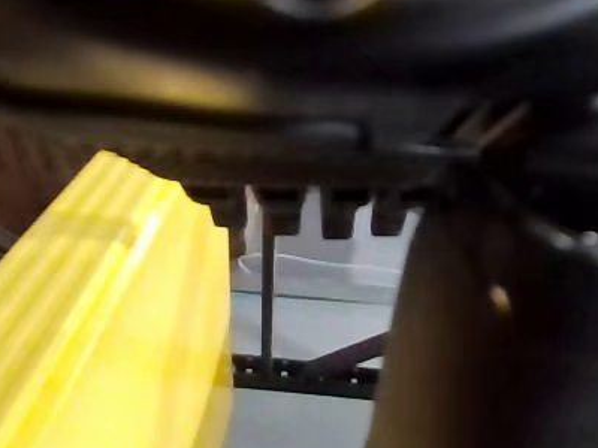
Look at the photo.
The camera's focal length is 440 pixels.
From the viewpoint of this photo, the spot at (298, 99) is 5.0 centimeters away.
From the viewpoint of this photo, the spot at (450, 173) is 6.1 centimeters away.
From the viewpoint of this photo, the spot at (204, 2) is 4.6 centimeters away.
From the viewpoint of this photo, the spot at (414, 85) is 5.0 centimeters away.
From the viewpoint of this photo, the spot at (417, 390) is 6.1 centimeters away.
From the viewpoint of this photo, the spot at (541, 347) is 4.6 centimeters away.
